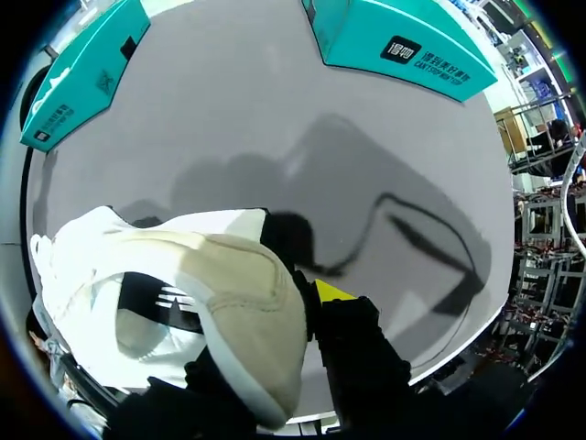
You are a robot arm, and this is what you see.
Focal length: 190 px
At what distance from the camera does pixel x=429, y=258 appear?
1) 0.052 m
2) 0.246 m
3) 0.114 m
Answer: 2
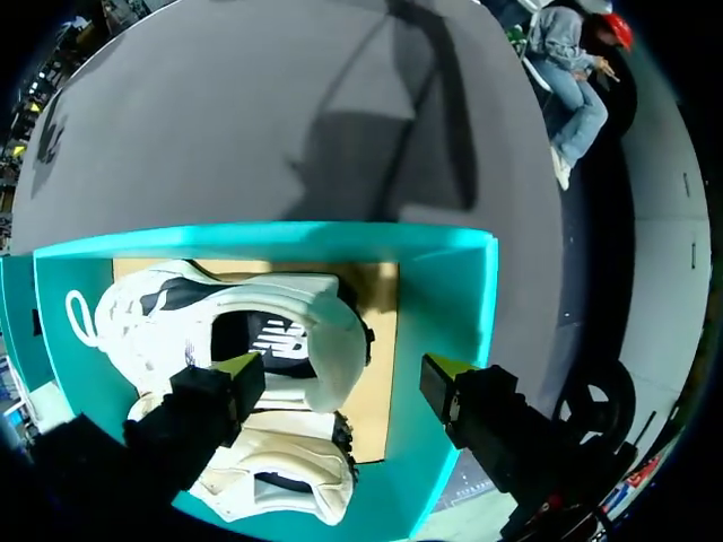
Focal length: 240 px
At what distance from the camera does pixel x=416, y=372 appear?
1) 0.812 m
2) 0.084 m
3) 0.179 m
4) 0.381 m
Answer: 3
